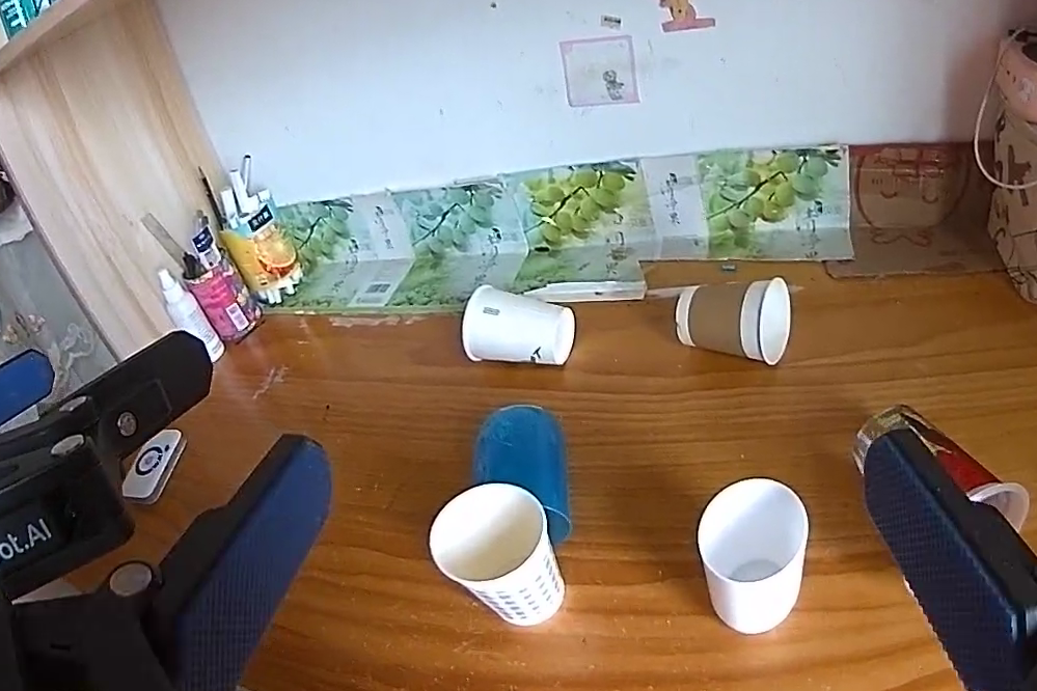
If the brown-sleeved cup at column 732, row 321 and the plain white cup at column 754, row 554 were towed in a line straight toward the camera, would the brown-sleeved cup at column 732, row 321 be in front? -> No.
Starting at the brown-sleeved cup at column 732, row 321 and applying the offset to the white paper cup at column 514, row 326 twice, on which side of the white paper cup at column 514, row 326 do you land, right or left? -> Left.
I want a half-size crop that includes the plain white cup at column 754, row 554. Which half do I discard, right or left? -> Left.
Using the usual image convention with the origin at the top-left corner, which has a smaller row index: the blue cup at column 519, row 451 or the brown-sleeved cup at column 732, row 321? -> The brown-sleeved cup.
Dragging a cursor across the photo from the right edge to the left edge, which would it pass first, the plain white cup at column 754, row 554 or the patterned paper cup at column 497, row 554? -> The plain white cup.
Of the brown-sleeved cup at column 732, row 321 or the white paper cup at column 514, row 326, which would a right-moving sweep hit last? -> The brown-sleeved cup.
